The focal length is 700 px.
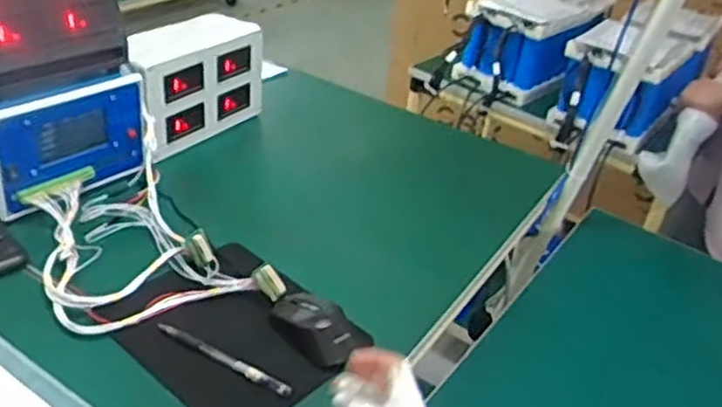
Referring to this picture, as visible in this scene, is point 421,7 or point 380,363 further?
point 421,7

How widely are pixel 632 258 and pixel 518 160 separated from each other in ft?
0.810

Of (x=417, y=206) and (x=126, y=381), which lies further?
(x=417, y=206)

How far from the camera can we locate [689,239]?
1343 millimetres

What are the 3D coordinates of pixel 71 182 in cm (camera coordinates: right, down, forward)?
(-35.8, -2.6, 86.5)

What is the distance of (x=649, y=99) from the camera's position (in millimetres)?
1189

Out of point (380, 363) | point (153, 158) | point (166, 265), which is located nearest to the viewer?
point (380, 363)

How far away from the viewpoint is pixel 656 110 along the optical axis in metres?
1.227

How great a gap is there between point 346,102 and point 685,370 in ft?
2.338

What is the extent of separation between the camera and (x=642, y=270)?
1.119m

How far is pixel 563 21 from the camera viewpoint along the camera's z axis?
4.267 feet

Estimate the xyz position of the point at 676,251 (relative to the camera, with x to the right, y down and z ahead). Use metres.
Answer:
(0.493, 0.074, 1.093)

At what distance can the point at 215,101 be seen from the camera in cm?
104.8

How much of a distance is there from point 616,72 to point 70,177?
84.0 cm

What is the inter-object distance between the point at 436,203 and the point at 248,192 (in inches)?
11.18

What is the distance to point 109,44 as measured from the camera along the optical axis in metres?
0.875

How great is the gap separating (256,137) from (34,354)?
0.548 m

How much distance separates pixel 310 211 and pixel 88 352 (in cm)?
40.4

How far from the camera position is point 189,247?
807 millimetres

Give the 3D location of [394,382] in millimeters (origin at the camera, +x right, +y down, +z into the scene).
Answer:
(28, 149, 584)

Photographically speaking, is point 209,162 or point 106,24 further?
point 209,162

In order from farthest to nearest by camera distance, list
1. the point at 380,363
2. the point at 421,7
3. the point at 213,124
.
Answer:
the point at 421,7 → the point at 213,124 → the point at 380,363

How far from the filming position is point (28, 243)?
2.638ft
